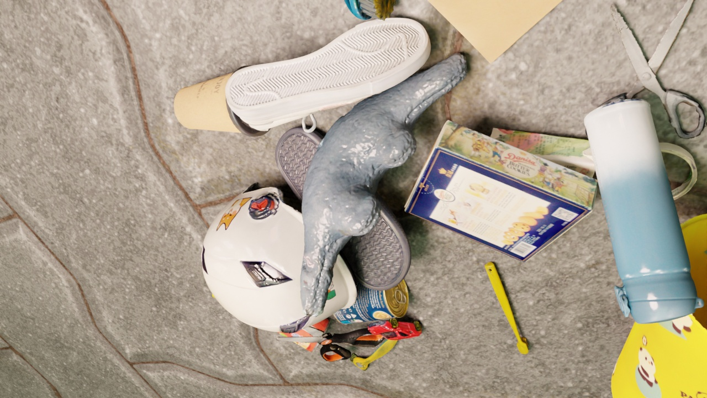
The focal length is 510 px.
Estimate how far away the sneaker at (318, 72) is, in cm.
60.5
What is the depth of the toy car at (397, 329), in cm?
86.5
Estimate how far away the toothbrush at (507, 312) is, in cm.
79.3
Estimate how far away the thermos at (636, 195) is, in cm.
51.0
